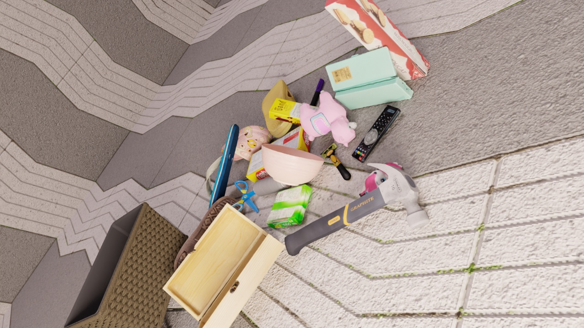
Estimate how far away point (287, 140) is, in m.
1.13
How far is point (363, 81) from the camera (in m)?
0.94
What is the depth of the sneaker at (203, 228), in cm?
112.2
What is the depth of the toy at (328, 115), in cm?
101.5
